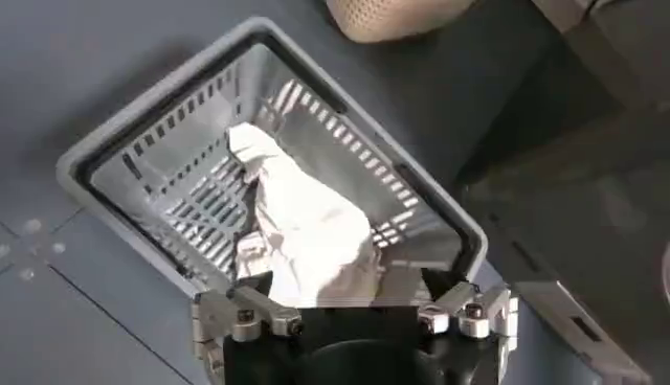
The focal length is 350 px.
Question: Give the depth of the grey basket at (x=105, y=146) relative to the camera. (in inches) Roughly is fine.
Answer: 14 in.

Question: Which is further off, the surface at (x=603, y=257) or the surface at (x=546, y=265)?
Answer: The surface at (x=546, y=265).

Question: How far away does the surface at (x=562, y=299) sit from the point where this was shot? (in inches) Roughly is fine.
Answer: 26 in.

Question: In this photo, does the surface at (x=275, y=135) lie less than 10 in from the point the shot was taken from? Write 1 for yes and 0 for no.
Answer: 0

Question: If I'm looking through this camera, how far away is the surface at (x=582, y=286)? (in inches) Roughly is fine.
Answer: 24 in.

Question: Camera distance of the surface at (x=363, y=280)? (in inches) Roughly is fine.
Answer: 22 in.

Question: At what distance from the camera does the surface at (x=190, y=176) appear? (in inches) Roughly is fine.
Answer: 22 in.

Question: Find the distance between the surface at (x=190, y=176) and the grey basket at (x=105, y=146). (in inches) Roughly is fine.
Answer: 8 in.

